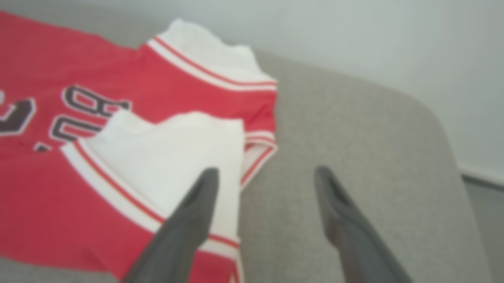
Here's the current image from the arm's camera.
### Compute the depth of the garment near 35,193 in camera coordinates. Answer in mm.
184 mm

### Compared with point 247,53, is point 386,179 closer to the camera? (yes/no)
yes

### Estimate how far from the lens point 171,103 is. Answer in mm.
259 mm

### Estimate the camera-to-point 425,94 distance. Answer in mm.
509 mm

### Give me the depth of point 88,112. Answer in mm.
239 mm

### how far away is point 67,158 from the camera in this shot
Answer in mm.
201 mm

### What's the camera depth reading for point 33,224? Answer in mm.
173 mm

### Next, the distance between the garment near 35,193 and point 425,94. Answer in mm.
653 mm

